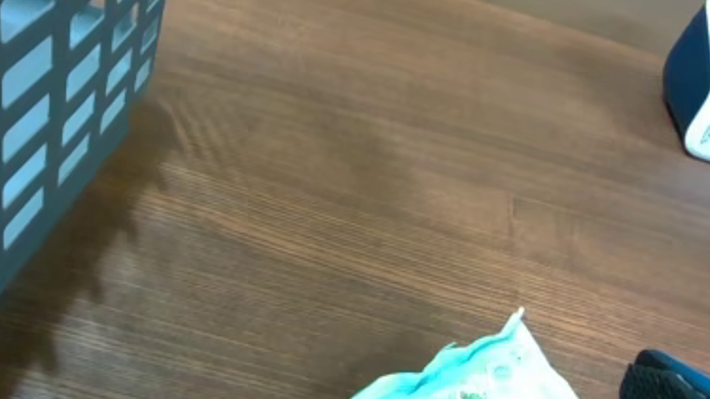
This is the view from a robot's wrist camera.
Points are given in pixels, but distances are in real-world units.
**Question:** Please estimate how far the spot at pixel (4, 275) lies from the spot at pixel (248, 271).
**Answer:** 10.6 cm or so.

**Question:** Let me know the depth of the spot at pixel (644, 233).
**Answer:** Roughly 39.3 cm from the viewpoint.

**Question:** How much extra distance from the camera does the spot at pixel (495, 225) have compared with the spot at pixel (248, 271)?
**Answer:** Depth difference is 7.0 cm.

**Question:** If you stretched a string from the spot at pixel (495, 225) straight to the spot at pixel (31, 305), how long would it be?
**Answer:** Estimated: 24.5 cm.

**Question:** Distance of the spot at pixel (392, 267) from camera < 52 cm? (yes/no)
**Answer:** Yes

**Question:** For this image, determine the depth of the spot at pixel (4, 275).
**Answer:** About 22.4 cm from the camera.

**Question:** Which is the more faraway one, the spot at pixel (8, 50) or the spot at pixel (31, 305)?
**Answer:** The spot at pixel (31, 305) is further.

